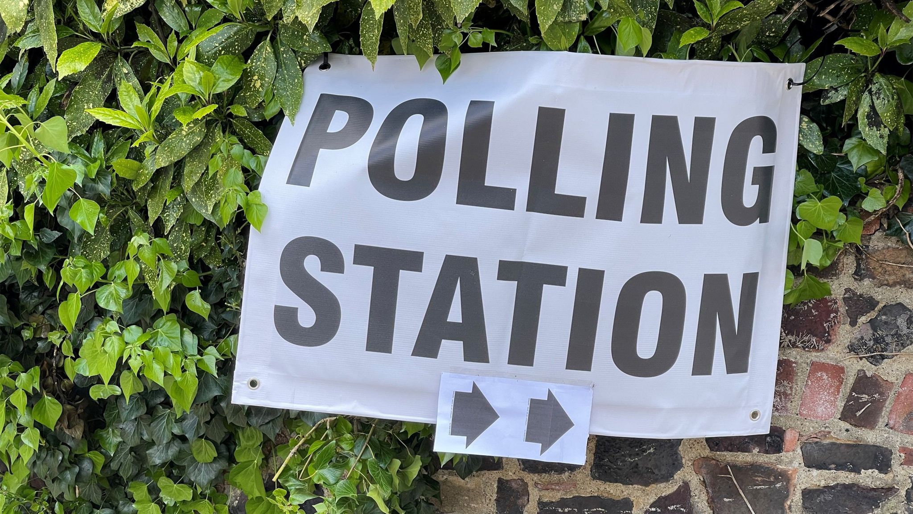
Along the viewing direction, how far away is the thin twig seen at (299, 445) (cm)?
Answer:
That's 156 cm.
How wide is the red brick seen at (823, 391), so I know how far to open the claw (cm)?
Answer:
Probably around 12 cm.
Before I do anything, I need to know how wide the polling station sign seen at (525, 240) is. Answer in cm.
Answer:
About 94 cm across.
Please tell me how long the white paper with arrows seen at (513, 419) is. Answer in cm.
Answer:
Roughly 26 cm at its longest.
